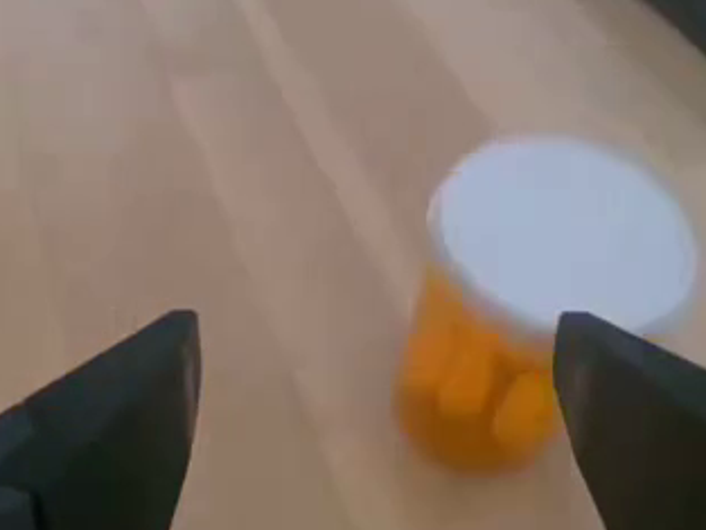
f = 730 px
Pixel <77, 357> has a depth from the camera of 180 millimeters.
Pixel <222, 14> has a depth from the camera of 265 millimeters.
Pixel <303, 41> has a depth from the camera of 263 millimeters.
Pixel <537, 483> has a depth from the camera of 178 millimeters.
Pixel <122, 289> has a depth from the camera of 193 millimeters.
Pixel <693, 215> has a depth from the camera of 241 millimeters.
